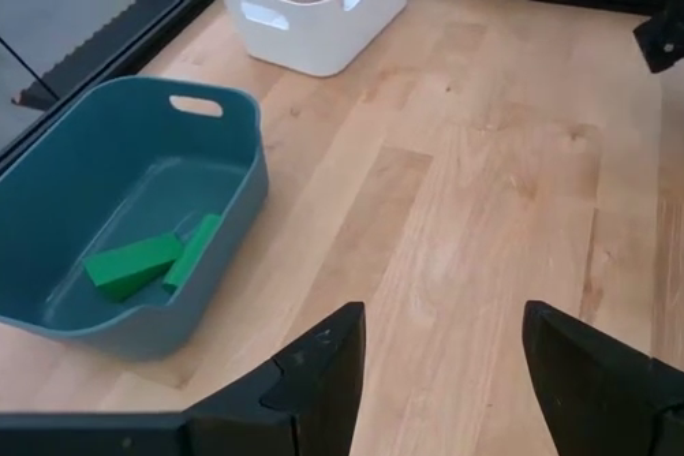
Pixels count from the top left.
- my fingertips and the teal bin @ x=139, y=165, less than 60 centimetres apart?
(A) Yes
(B) No
- A
- Compute the up-down displacement of the white bin @ x=309, y=36 from the gripper's pointing axis in the gripper frame.
(A) down by 10 centimetres
(B) up by 10 centimetres
- B
- how far till the fingertips are even with the white bin @ x=309, y=36
(A) 36 centimetres
(B) 363 centimetres
(C) 78 centimetres
(D) 168 centimetres
- A
- What's the horizontal offset of the white bin @ x=309, y=36 from the tool tip in this view?
(A) right by 10 centimetres
(B) left by 10 centimetres
- B
